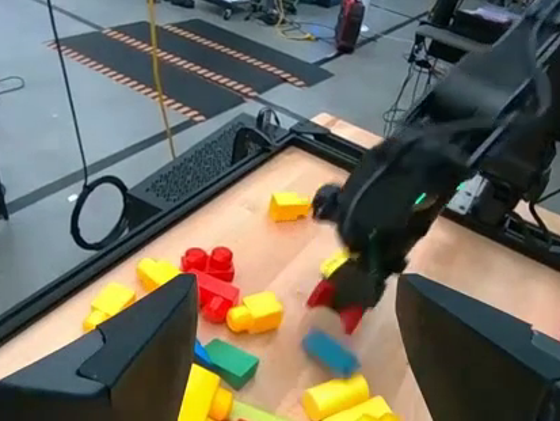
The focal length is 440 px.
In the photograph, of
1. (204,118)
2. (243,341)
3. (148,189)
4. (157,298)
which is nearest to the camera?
(157,298)

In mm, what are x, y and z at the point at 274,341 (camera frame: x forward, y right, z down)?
(487, -7, 147)

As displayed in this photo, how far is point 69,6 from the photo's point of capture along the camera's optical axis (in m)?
3.564

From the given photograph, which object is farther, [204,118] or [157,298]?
[204,118]

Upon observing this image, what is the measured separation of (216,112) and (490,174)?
213.8 cm

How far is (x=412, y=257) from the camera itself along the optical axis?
0.652 meters

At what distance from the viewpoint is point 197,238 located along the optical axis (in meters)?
0.592

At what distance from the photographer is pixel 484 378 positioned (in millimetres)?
72

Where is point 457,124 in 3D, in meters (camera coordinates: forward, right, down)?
(0.360, 0.141, -0.068)

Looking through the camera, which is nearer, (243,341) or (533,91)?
(533,91)

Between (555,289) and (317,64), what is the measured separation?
315.5cm

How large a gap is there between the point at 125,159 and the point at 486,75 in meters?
1.934

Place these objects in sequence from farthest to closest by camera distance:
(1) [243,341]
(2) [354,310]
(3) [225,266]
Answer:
(3) [225,266], (1) [243,341], (2) [354,310]

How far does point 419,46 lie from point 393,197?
3.426 ft

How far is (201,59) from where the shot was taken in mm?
3228

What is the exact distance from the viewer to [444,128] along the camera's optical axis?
0.354 m

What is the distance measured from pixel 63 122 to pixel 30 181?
20.30 inches

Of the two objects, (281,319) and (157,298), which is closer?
(157,298)

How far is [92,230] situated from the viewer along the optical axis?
1614mm

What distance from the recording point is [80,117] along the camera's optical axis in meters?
2.297

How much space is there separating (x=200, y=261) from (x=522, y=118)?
0.356 meters

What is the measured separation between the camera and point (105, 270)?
1.662 feet

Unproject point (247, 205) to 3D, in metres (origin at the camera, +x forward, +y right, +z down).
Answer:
(0.672, -0.051, -0.007)
